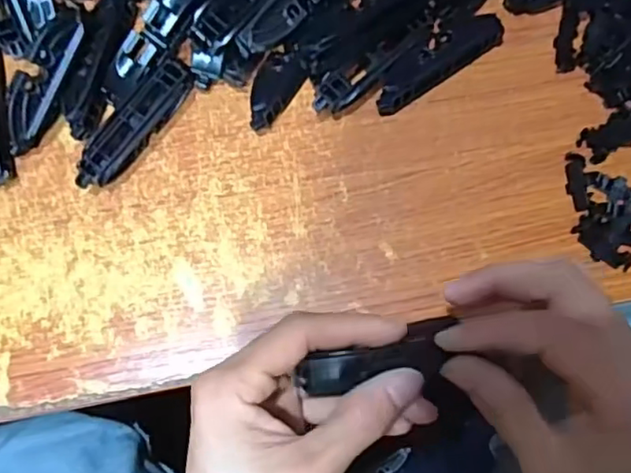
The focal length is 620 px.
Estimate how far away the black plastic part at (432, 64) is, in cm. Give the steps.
Endpoints: (376, 103), (501, 20)
Actual span ≈ 8.2 cm
Span in pixels = √((501 - 376)² + (103 - 20)²) = 150 px
Depth = focal length × actual span / span in pixels = 620 × 8.2 / 150 = 33.9 cm
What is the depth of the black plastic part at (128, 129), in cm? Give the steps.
Endpoints: (185, 63), (78, 186)
Actual span ≈ 8.5 cm
Span in pixels = √((185 - 78)² + (186 - 63)²) = 163 px
Depth = focal length × actual span / span in pixels = 620 × 8.5 / 163 = 32.3 cm
